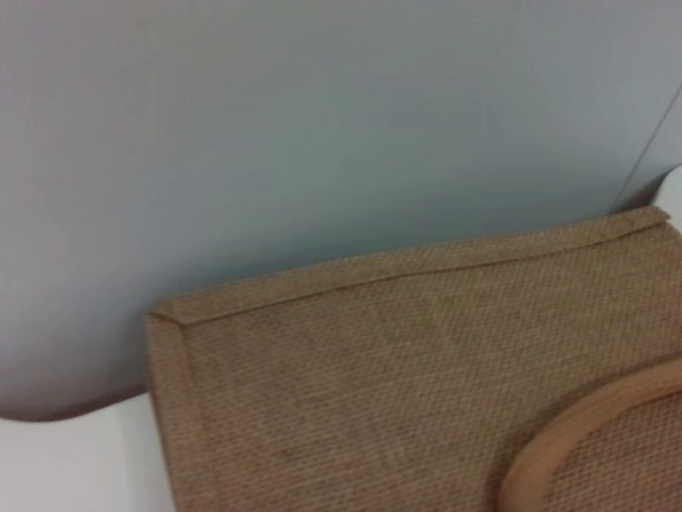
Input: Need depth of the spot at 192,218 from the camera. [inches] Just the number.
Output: 9.9
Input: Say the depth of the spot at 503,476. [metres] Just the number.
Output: 0.236
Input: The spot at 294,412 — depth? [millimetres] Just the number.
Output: 243
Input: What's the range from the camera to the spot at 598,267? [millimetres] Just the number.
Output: 304
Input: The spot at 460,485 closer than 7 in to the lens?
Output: Nope
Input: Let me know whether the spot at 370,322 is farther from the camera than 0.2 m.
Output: Yep
